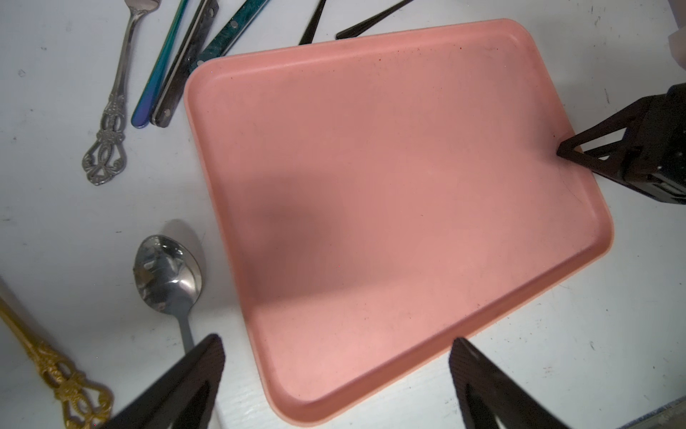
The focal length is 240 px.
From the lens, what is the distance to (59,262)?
0.158 meters

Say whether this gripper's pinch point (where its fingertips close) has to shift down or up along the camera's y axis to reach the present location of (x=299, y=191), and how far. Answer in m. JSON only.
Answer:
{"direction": "up", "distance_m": 0.065}

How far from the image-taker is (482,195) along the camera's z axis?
0.240 meters

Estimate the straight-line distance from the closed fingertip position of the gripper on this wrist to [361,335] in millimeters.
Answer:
108

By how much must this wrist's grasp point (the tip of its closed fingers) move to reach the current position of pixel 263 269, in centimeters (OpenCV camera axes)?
(-5.8, -0.8, 8.8)

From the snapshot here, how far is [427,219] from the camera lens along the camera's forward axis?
22.2cm

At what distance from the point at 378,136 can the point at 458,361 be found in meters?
0.179

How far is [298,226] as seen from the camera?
0.195m

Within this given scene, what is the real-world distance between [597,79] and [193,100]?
478 millimetres

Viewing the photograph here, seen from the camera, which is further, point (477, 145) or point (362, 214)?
point (477, 145)

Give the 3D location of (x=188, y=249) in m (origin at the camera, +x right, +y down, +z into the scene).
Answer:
(-0.111, 0.027, 0.176)

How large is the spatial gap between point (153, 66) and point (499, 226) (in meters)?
0.335

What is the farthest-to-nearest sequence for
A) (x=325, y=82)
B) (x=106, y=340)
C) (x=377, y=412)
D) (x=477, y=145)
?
1. (x=477, y=145)
2. (x=325, y=82)
3. (x=377, y=412)
4. (x=106, y=340)

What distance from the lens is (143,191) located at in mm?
176

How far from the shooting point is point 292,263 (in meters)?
0.189

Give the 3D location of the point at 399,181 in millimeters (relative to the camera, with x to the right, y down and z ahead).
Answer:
(55, -25, 222)

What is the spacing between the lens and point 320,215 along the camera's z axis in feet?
0.657

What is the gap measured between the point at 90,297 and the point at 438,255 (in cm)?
26.3

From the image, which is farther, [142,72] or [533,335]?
[533,335]

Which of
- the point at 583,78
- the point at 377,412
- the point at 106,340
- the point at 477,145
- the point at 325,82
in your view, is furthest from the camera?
the point at 583,78

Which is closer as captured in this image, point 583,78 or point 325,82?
point 325,82

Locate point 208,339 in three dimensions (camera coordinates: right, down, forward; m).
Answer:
(-0.048, 0.045, 0.089)

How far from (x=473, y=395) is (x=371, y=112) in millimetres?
207

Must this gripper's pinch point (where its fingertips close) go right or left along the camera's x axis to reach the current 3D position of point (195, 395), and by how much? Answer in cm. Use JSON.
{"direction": "left", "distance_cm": 4.7}

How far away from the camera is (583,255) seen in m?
0.256

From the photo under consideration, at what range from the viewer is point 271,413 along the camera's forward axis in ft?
0.556

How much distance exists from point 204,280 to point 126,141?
0.114m
